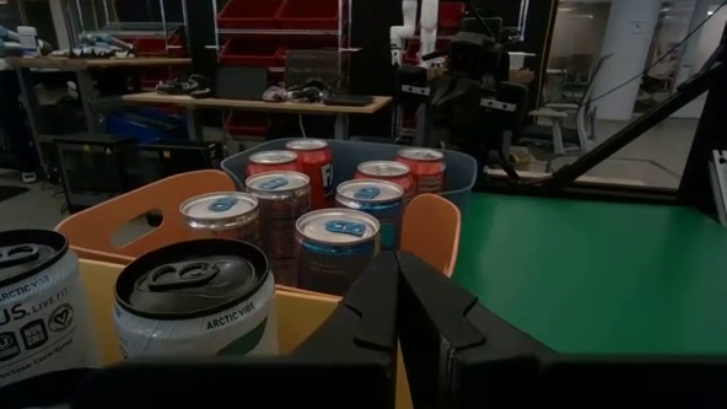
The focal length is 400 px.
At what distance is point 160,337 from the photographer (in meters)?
0.128

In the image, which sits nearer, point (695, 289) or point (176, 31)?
point (695, 289)

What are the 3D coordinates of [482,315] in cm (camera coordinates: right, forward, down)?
(2.1, 7.0, 1.9)

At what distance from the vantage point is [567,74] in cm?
408.5

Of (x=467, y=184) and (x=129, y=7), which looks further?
(x=129, y=7)

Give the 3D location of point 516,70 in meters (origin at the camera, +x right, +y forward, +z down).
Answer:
(0.946, 2.468, -0.830)

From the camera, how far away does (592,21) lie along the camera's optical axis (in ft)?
13.059

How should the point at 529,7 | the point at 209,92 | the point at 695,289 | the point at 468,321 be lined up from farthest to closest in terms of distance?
the point at 529,7
the point at 209,92
the point at 695,289
the point at 468,321

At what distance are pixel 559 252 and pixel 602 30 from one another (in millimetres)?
4462

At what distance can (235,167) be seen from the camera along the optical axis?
432mm

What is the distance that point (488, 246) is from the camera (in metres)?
0.520

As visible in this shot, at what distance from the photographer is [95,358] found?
172 millimetres

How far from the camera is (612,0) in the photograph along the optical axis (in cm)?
390.8

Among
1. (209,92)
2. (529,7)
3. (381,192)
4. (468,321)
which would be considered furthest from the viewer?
(529,7)

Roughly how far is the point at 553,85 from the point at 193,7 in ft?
12.389

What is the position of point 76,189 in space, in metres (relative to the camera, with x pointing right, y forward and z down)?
(-1.964, 2.658, -0.101)

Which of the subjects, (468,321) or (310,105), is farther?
(310,105)

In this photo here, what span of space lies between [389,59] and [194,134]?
1764mm

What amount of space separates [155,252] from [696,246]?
646mm

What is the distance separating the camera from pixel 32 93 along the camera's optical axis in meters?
3.005

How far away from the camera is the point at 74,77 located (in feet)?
10.373

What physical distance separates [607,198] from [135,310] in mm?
756

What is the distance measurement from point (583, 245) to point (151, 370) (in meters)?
0.587
